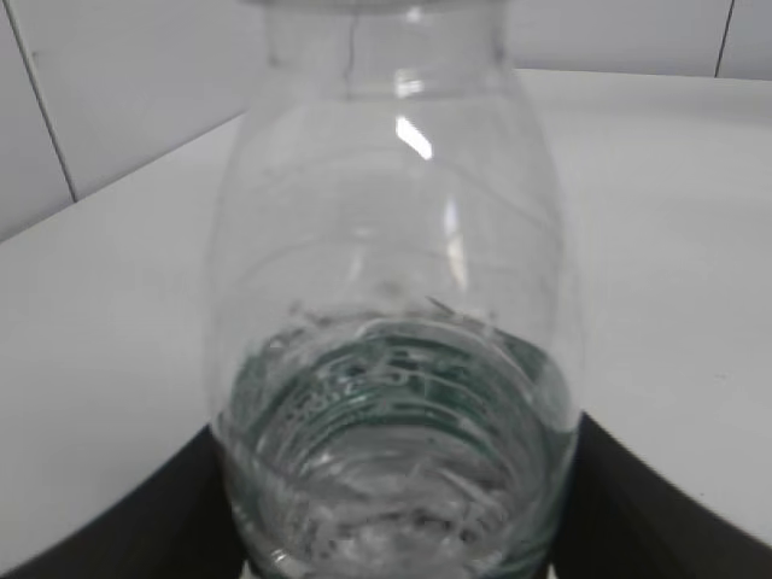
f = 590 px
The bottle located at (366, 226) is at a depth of thirty-four centimetres.
